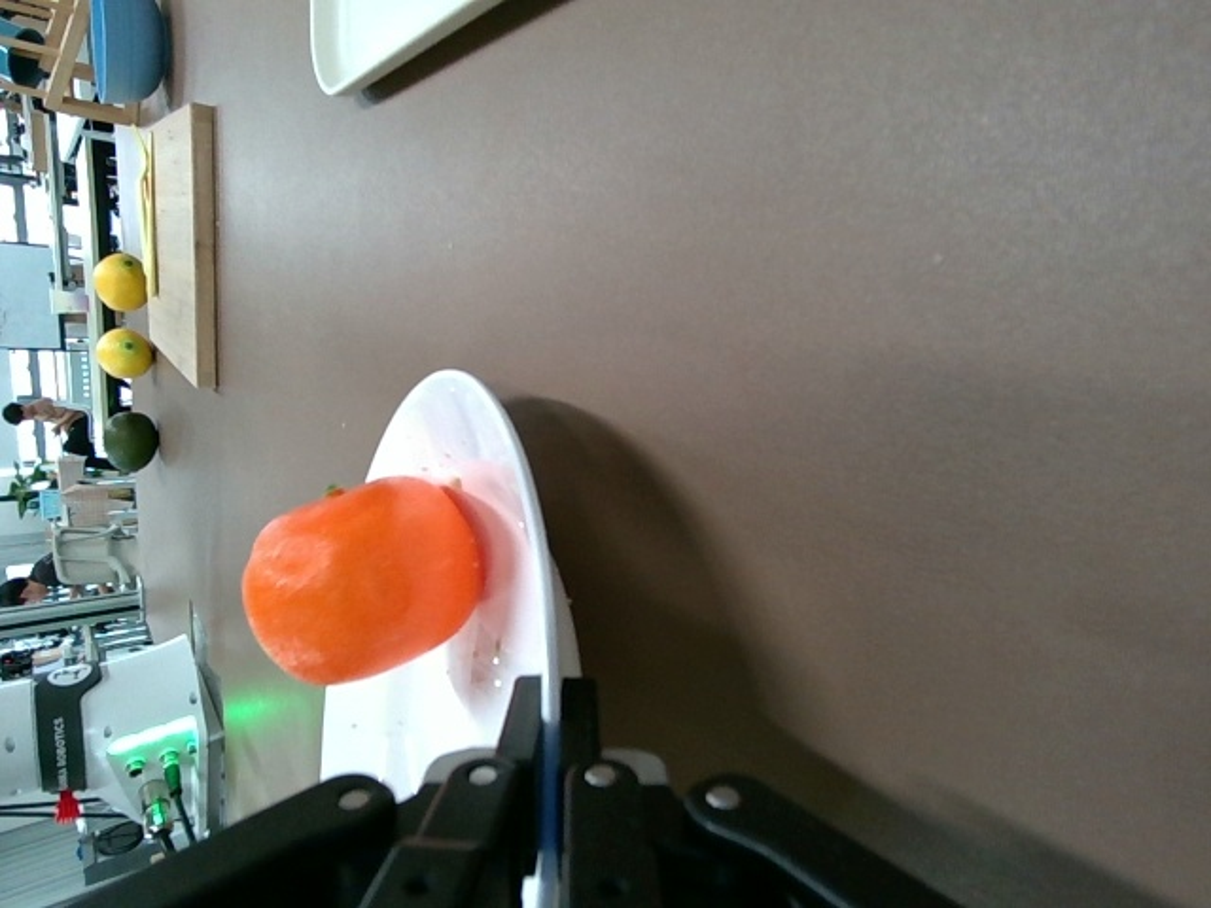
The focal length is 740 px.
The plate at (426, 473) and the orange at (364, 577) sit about five centimetres from each other.
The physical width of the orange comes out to seven centimetres.
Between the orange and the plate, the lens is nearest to the orange.
